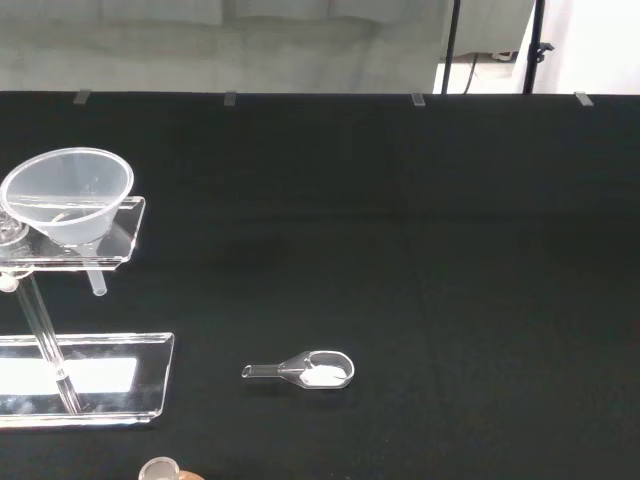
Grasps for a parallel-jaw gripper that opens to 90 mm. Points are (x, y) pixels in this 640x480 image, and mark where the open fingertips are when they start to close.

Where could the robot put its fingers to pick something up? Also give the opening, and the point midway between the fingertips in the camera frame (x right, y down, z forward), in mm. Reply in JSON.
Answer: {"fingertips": [[270, 366], [360, 369]], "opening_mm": 87, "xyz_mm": [-7, 123, 588]}

